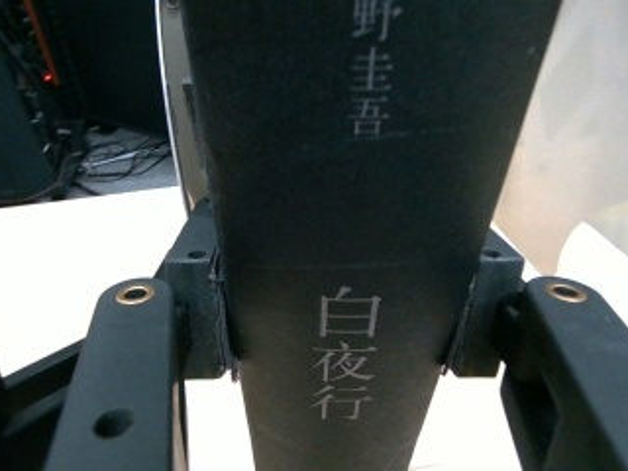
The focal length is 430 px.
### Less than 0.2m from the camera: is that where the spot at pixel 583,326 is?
yes

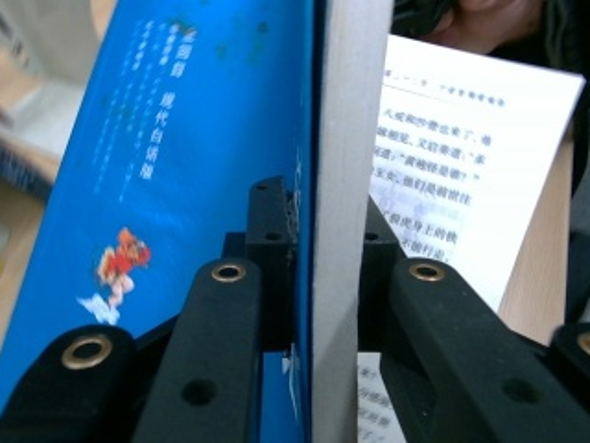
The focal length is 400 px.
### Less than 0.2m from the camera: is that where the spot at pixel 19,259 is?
no

